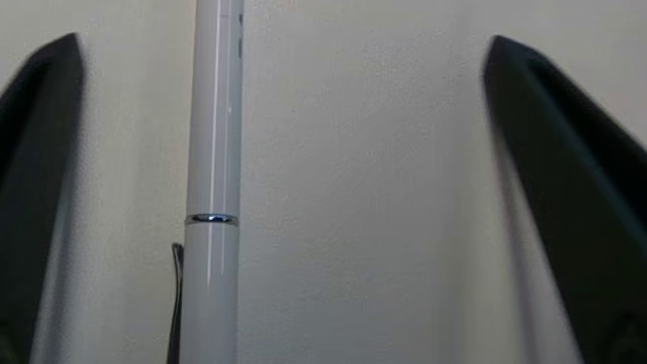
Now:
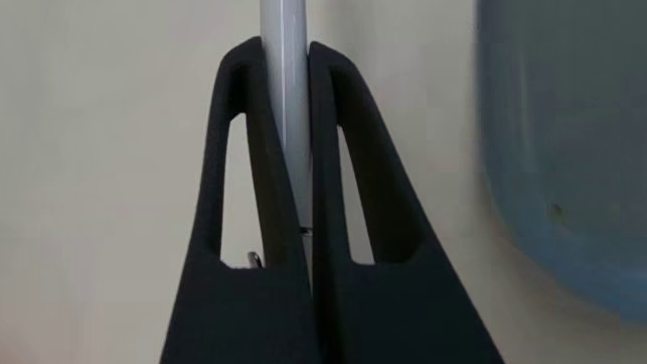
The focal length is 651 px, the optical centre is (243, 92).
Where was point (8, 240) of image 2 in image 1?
out of view
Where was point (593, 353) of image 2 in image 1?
out of view
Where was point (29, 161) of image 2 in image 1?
out of view
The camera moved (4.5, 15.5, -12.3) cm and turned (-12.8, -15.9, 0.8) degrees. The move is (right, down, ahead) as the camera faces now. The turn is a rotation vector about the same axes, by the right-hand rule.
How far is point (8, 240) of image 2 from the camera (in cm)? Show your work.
In image 1: out of view, so can't triangulate
Estimated depth ≈ 22.6 cm
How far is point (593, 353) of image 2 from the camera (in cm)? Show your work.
In image 1: out of view, so can't triangulate
Estimated depth ≈ 17.5 cm
